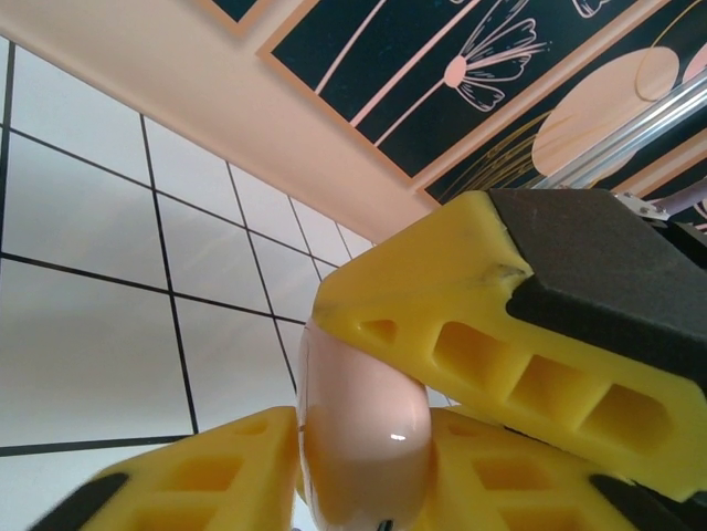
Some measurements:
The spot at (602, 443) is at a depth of 6 cm.
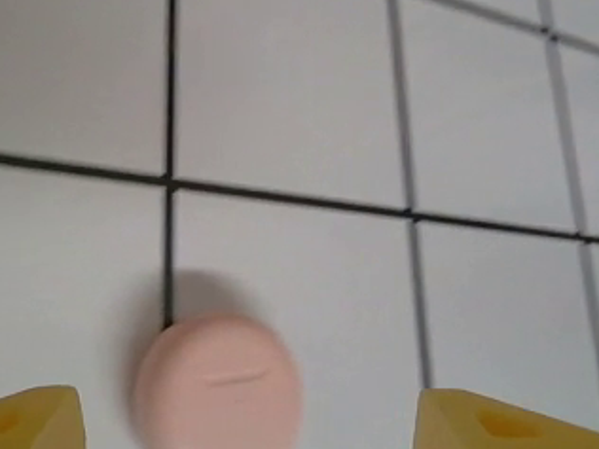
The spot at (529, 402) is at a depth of 30 cm.
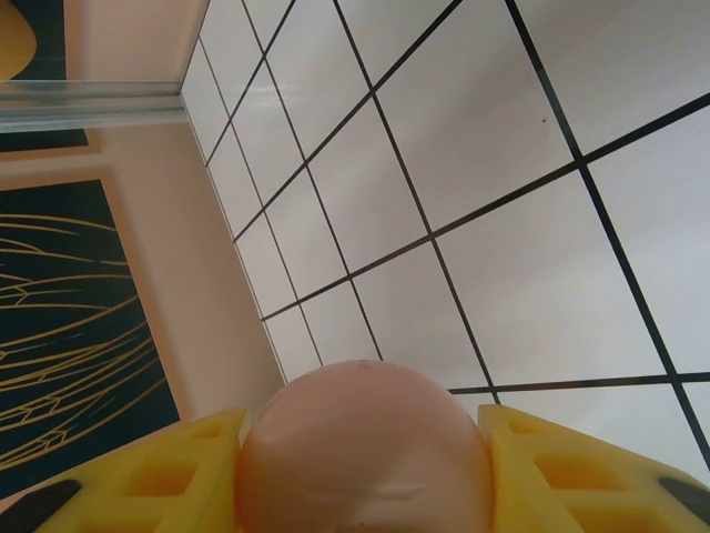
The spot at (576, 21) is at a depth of 18 cm.
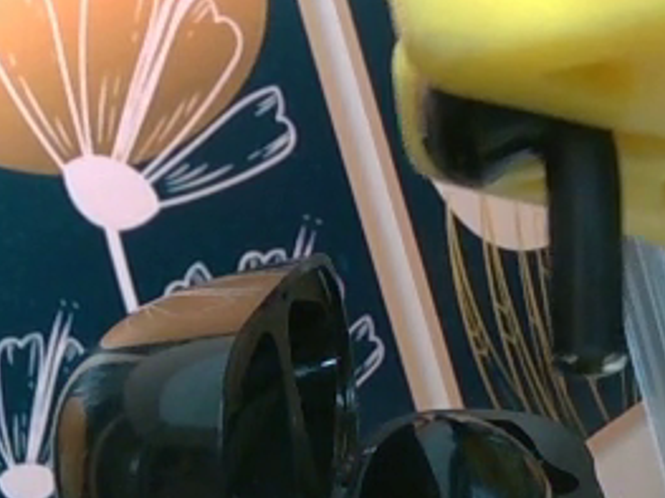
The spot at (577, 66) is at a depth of 7 cm.
